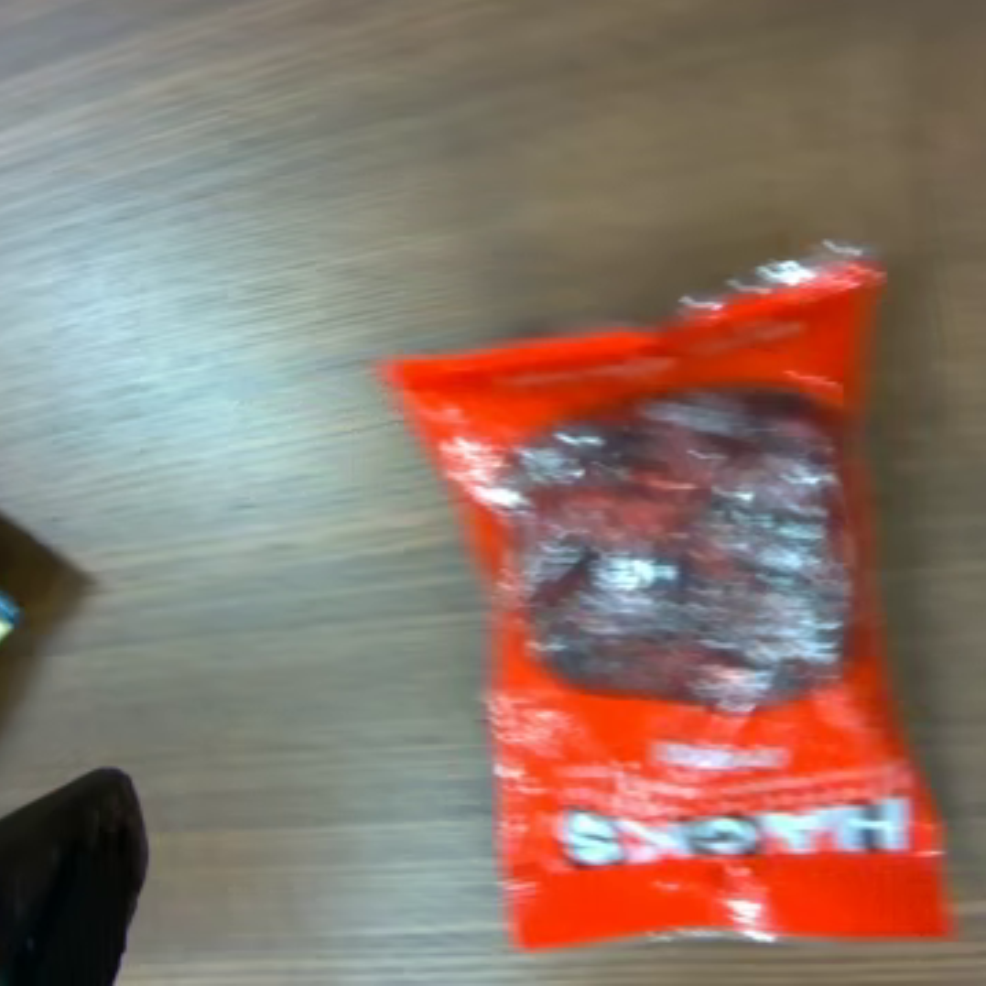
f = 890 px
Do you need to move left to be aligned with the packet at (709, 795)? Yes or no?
No
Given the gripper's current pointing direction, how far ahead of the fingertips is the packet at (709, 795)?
9.9 centimeters
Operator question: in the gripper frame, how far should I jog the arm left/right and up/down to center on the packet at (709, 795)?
3.4 centimeters right, then 9.0 centimeters down
